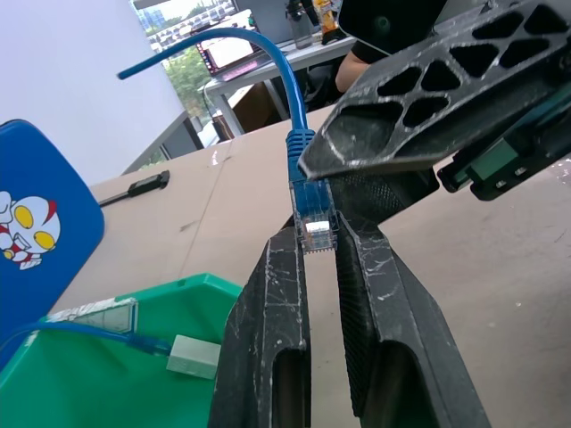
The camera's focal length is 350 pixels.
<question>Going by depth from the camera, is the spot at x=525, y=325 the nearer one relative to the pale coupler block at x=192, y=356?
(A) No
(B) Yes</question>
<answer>(B) Yes</answer>
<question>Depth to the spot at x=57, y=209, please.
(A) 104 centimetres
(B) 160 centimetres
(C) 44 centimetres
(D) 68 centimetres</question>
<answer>(C) 44 centimetres</answer>
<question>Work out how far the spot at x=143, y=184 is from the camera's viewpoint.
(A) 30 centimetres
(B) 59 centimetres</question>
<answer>(B) 59 centimetres</answer>
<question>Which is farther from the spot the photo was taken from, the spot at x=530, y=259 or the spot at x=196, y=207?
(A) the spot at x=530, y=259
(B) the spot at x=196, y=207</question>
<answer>(B) the spot at x=196, y=207</answer>
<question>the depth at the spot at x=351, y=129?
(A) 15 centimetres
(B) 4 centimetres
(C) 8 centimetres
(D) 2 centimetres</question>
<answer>(C) 8 centimetres</answer>
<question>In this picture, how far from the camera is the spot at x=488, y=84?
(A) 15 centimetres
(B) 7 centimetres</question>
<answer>(B) 7 centimetres</answer>
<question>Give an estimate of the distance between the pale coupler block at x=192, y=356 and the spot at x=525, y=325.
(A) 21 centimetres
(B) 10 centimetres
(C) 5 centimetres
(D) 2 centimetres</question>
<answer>(A) 21 centimetres</answer>
